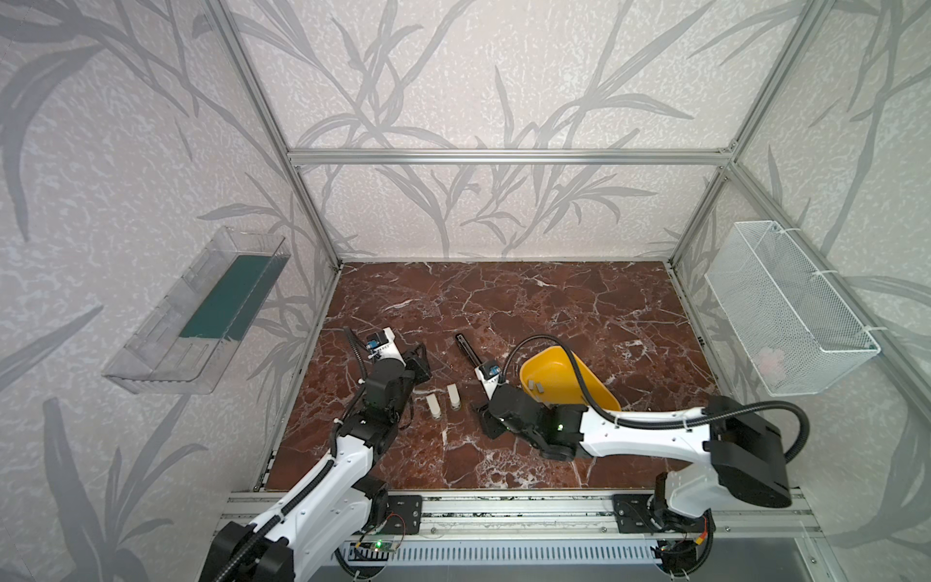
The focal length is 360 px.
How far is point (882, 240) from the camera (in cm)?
62.8
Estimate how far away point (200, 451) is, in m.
0.708
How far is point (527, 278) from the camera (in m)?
1.194
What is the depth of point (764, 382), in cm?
74.1
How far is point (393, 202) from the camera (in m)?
1.101
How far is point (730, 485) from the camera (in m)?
0.451
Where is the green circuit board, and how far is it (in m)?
(388, 547), 0.714 m
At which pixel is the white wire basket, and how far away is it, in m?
(791, 344), 0.782 m
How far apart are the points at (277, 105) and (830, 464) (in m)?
1.458
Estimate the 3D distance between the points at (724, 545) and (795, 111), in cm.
94.6
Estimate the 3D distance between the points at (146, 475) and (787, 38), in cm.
150.4
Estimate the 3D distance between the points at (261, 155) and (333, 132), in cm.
18.2
